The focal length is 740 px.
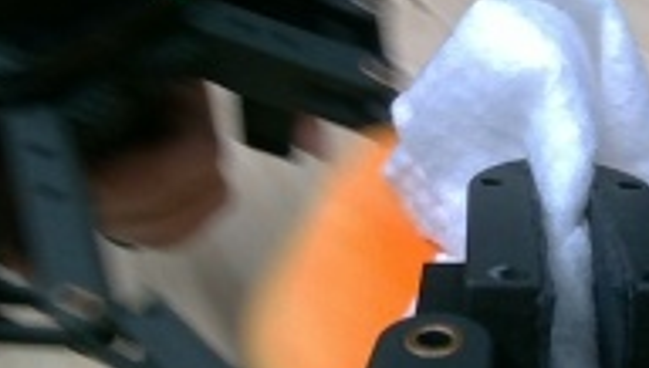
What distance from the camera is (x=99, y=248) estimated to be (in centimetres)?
14.9

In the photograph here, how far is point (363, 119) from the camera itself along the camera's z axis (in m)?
0.175

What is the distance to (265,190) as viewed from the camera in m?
0.331

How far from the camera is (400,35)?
15.30 inches

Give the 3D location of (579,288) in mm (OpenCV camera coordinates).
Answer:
(31, 13, 87)

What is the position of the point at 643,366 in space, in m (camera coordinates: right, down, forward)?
(0.032, 0.019, 0.070)

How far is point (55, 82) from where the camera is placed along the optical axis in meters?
0.166

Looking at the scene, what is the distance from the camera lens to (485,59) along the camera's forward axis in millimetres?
104

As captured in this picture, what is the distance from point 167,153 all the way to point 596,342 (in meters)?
0.141

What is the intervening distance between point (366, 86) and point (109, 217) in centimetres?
7.7

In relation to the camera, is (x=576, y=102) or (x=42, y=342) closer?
(x=576, y=102)

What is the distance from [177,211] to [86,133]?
0.157ft

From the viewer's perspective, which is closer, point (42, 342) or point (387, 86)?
point (42, 342)

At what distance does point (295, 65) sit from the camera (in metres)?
0.171

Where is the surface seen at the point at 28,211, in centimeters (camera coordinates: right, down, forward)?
(-5.4, 0.5, 15.1)

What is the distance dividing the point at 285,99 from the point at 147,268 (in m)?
0.162

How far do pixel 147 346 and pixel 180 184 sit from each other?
0.075m

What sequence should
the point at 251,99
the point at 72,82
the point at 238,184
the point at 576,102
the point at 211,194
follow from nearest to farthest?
the point at 576,102 < the point at 72,82 < the point at 251,99 < the point at 211,194 < the point at 238,184

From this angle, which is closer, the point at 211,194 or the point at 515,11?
the point at 515,11

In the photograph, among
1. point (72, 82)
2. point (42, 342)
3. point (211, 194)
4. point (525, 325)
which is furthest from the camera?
point (211, 194)

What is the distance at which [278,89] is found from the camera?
177 mm

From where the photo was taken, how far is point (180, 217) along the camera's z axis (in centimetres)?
21.5
